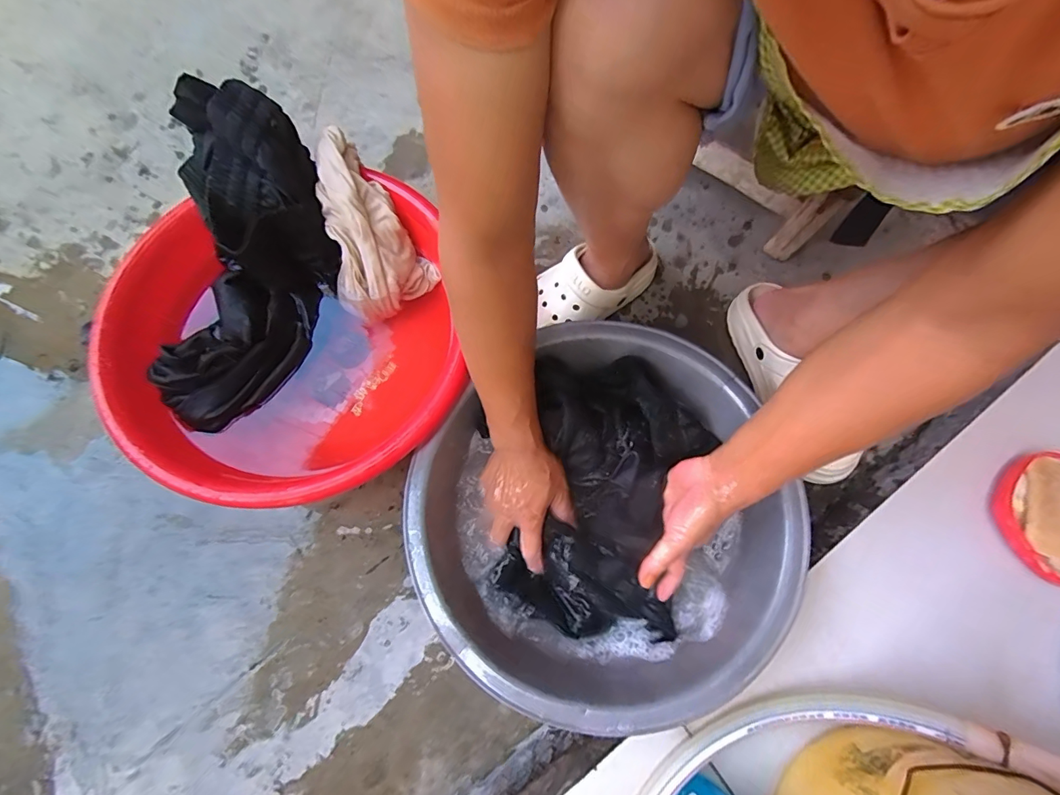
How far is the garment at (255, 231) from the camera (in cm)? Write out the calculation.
Endpoints: (239, 79), (210, 434)
Actual size ≈ 36.9 cm
Apparent size = √((239 − 210)² + (434 − 79)²) = 356 px
Focal length ≈ 440 px
Distance = focal length × actual size ÷ apparent size = 440 × 36.9 ÷ 356 = 45.6 cm
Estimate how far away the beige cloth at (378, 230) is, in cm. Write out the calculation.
Endpoints: (323, 130), (430, 291)
Actual size ≈ 21.9 cm
Apparent size = √((430 − 323)² + (291 − 130)²) = 193 px
Distance = focal length × actual size ÷ apparent size = 440 × 21.9 ÷ 193 = 49.9 cm
